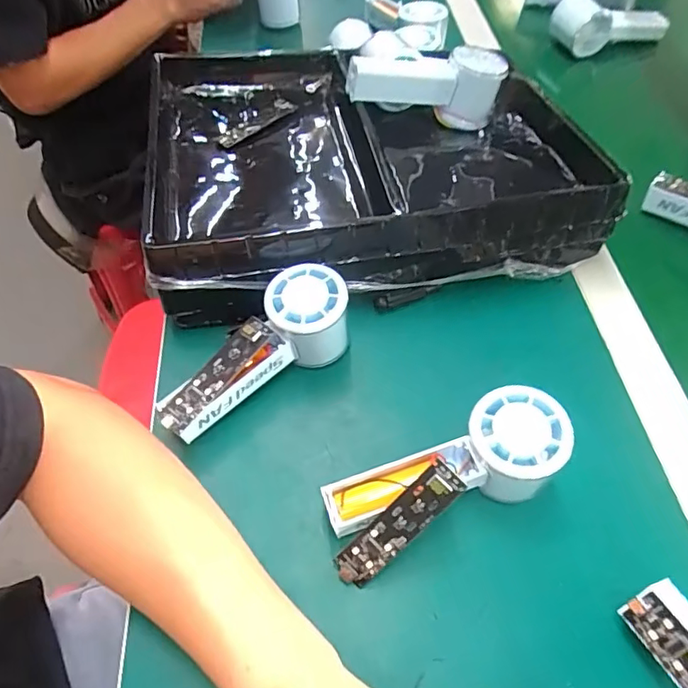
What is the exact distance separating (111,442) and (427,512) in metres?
0.186

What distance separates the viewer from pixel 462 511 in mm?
335

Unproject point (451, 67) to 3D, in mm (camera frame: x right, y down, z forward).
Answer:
(101, -260, 493)

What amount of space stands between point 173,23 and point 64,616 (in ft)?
2.424

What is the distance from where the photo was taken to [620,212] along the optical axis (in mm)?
422

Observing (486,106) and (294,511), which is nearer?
(294,511)

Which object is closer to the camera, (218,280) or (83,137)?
(218,280)

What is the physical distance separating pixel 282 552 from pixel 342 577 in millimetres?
41

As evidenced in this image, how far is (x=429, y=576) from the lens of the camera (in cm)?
31.8

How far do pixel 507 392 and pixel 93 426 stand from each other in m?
0.248

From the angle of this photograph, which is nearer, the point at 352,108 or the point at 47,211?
the point at 352,108

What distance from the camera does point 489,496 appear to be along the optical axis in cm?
33.7

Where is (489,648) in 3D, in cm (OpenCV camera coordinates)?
(8.2, 17.2, 29.8)

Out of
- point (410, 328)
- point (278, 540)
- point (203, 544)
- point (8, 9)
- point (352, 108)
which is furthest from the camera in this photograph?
point (8, 9)

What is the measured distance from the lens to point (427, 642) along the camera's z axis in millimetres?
299

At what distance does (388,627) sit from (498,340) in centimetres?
22.7

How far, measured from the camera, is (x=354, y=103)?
483mm

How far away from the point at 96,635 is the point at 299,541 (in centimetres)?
26.0

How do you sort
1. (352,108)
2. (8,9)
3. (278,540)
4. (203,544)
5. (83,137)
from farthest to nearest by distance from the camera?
(83,137), (8,9), (352,108), (278,540), (203,544)

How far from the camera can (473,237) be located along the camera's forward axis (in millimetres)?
405

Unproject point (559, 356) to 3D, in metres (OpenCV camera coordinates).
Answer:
(0.172, 0.010, 0.418)

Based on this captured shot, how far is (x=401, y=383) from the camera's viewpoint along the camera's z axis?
15.76 inches

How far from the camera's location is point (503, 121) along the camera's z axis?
1.833 feet
